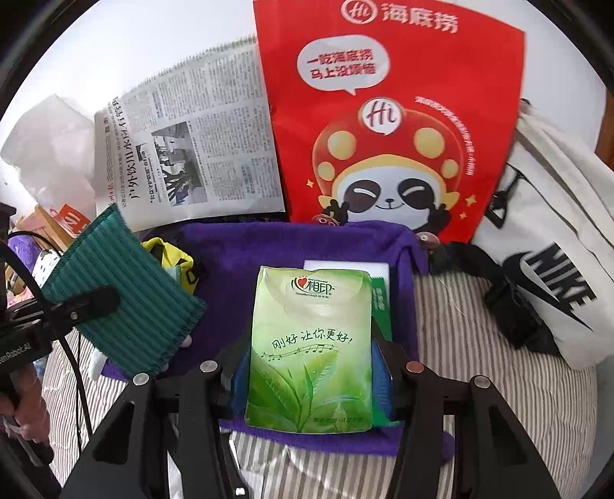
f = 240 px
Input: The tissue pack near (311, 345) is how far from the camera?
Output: approximately 3.6in
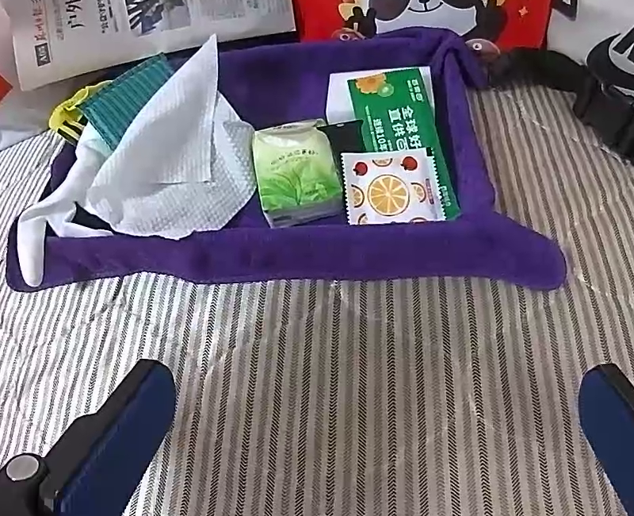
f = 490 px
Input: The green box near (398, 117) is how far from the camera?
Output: approximately 13.0in
